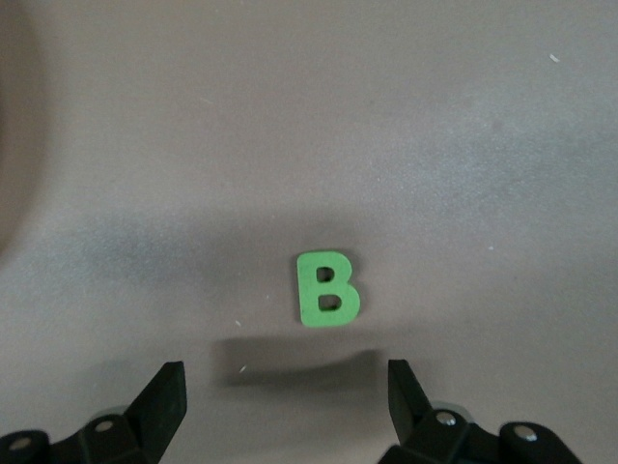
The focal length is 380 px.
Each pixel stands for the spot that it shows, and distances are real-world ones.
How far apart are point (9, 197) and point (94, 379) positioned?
0.296 ft

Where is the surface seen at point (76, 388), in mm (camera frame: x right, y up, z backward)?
(-106, -70, -168)

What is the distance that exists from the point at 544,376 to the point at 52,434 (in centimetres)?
22.0

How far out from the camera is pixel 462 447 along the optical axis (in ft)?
0.313

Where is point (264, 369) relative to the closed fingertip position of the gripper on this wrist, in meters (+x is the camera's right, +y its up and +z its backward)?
(-0.010, 0.000, 0.001)

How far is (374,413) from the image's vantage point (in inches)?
6.36

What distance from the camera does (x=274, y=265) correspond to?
0.161m

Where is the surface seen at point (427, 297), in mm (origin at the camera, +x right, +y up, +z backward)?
(49, -27, -158)

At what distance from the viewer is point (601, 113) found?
152 millimetres

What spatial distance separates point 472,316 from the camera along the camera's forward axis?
0.158 metres

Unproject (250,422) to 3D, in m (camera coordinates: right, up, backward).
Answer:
(-0.027, -0.084, -0.164)

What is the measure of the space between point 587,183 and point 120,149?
19.9cm

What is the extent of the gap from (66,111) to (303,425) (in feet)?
0.569

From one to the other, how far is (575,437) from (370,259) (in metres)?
0.116

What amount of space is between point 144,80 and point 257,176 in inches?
2.54

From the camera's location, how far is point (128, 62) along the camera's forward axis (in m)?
0.161

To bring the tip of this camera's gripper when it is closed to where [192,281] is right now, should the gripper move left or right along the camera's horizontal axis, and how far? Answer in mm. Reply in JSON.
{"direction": "left", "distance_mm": 41}

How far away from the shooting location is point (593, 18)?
0.151 m

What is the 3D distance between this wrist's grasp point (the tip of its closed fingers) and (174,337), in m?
0.052

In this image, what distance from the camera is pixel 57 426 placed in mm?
169

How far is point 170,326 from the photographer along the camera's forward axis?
0.165 meters

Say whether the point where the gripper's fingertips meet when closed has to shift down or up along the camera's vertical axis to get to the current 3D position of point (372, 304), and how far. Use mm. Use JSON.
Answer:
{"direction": "up", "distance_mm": 30}
